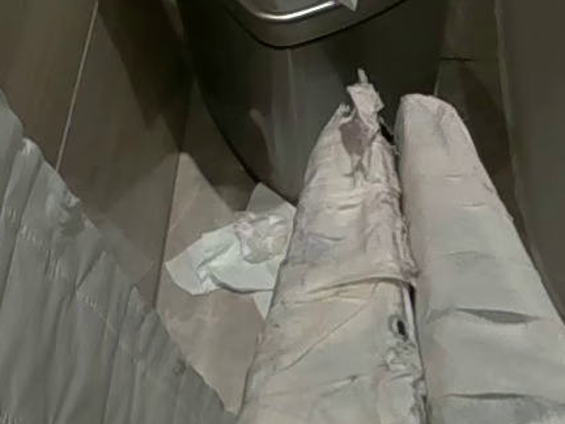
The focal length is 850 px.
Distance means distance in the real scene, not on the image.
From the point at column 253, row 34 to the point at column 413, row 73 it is 17.1cm.
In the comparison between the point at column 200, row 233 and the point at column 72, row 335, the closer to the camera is the point at column 72, row 335.
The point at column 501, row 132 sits 85.5cm from the camera.
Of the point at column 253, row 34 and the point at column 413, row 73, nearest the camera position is the point at column 253, row 34.
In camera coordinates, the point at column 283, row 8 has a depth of 54.8cm.
